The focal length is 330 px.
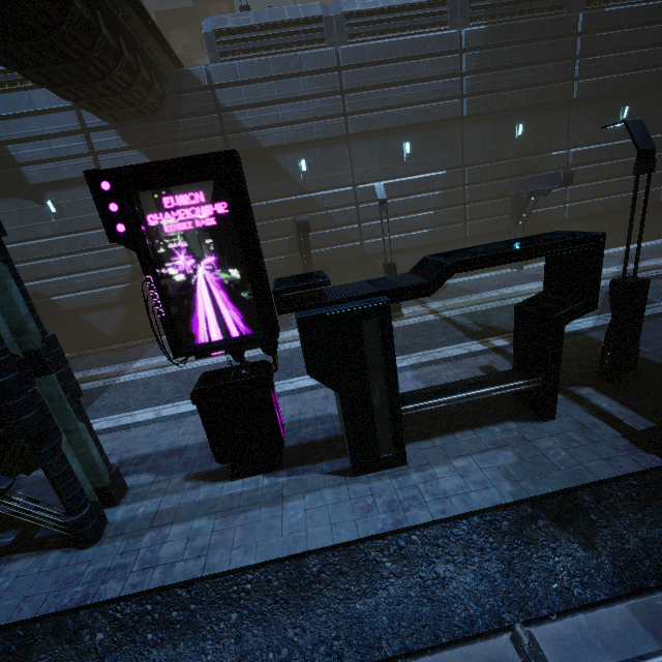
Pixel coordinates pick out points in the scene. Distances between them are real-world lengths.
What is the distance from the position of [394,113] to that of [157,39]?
10.5m

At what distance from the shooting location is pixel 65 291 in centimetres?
1708

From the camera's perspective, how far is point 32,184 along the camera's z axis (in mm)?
15469

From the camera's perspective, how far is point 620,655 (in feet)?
12.5

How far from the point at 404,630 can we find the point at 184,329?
5876 mm

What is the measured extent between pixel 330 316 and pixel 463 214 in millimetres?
16244

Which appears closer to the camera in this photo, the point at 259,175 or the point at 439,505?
the point at 439,505

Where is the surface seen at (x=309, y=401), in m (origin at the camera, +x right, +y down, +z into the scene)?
(-0.60, 2.01, 9.40)

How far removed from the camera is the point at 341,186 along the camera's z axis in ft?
57.6

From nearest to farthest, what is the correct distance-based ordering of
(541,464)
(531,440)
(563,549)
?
1. (563,549)
2. (541,464)
3. (531,440)

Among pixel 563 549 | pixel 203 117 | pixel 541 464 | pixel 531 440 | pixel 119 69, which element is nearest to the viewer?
pixel 563 549

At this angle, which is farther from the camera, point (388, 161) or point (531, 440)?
point (388, 161)

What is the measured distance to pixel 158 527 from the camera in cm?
615

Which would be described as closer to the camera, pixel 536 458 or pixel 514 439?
pixel 536 458

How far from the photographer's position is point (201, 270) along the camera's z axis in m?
5.72

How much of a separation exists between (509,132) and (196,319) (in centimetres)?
1954

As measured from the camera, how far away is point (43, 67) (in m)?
9.47

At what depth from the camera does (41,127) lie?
48.6 feet

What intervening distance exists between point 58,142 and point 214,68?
7854 mm

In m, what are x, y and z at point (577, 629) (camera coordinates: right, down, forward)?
(3.05, 3.68, 4.09)

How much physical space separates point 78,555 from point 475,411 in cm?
837

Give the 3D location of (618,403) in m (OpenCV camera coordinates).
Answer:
(6.28, 1.59, 7.24)

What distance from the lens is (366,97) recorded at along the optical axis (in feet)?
52.6
